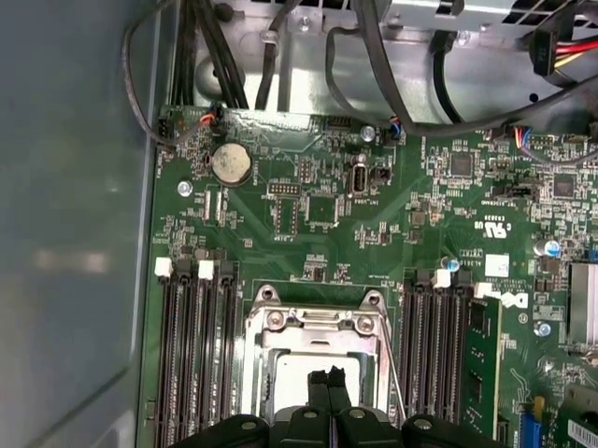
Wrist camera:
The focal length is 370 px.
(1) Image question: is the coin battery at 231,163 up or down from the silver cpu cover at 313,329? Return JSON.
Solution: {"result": "up"}
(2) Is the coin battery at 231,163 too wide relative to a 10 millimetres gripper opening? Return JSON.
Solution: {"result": true}
